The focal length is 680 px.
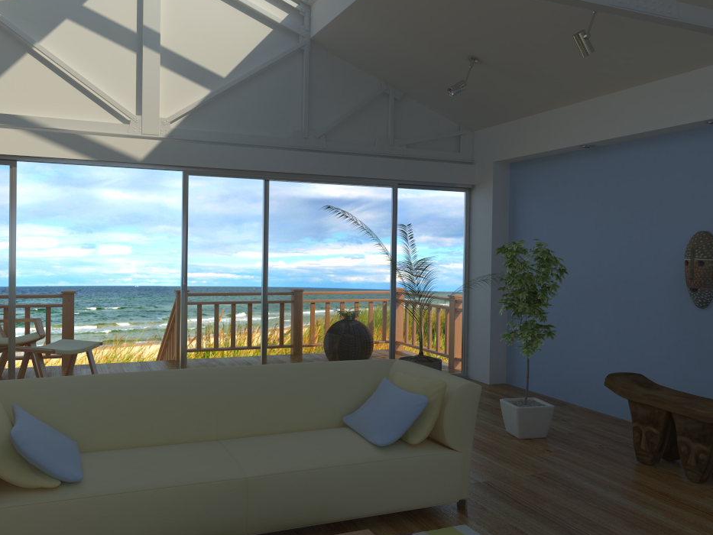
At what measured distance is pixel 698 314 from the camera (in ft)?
15.5

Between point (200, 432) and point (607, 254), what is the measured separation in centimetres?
364

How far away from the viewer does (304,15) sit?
20.3 ft

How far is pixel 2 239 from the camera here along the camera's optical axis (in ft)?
17.6

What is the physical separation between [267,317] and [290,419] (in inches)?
102

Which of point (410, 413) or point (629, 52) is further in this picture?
point (629, 52)

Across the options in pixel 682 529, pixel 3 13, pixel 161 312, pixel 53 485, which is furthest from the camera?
pixel 161 312

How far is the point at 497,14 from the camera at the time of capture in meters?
4.73

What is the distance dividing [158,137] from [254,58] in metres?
1.15

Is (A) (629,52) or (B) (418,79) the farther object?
(B) (418,79)

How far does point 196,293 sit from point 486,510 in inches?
132

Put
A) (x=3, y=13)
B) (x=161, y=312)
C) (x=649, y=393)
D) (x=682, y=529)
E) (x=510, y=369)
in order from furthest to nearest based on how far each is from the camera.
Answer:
(x=161, y=312), (x=510, y=369), (x=3, y=13), (x=649, y=393), (x=682, y=529)

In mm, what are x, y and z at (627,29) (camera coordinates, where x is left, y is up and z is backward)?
(-1752, 1541, -4352)

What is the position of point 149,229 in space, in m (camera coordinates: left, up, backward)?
(3.67, 0.67, -12.05)

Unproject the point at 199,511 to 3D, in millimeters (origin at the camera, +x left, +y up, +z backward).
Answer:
(646, -1007, -2815)

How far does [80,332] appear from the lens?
11687 millimetres

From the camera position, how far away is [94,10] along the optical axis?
554cm

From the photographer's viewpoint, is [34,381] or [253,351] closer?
[34,381]

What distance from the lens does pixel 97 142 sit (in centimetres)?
549

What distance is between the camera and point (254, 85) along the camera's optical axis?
6085mm

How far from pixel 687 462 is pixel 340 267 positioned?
3447 mm

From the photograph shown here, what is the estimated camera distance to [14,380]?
3.30 m

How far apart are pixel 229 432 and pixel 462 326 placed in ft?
13.0
